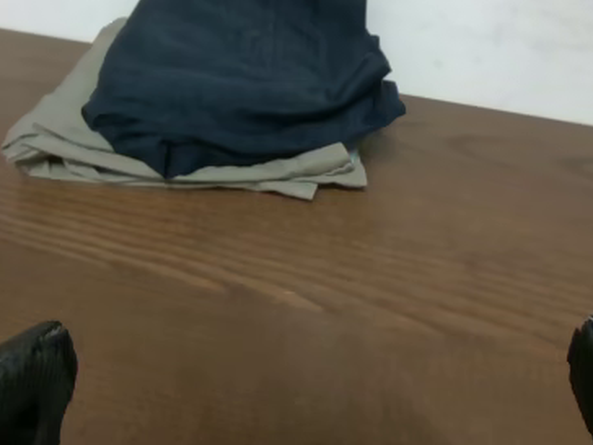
**Current distance from fingertips to the khaki garment at (54, 149)?**
Approximately 0.362 metres.

**Current distance from fingertips to the black garment at (246, 67)?**
Approximately 0.369 metres.

